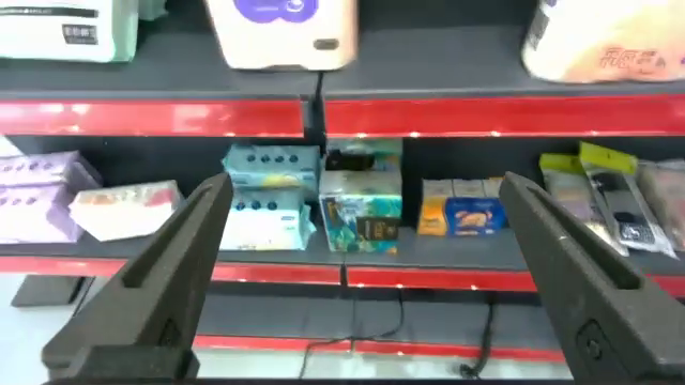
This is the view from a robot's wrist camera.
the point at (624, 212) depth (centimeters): 66.6
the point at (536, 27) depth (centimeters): 34.9
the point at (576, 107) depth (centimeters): 34.9
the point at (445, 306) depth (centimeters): 101.7
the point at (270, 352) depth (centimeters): 104.2
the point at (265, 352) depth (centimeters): 104.3
